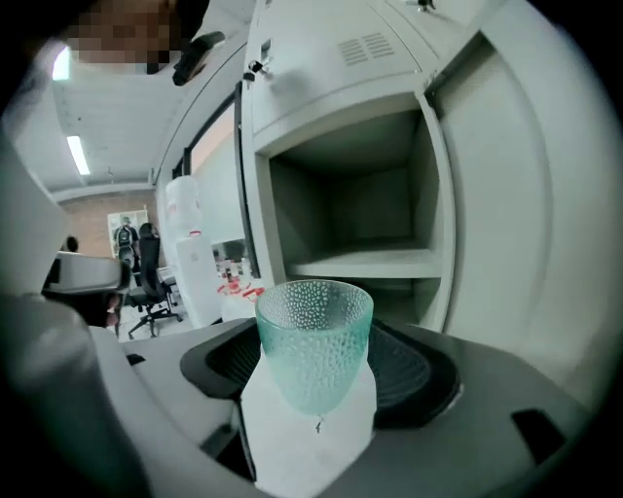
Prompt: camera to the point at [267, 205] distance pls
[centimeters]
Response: 23.3 centimeters.

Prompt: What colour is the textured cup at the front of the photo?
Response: Pale teal green

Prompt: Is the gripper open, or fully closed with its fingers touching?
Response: Open

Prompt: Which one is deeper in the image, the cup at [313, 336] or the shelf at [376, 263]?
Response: The shelf.

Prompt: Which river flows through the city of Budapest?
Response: The Danube

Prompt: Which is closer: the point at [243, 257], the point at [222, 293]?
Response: The point at [222, 293].

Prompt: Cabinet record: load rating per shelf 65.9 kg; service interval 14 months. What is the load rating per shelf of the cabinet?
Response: 65.9 kg

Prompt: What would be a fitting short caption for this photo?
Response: Bumpy glass-like cup before an open cabinet

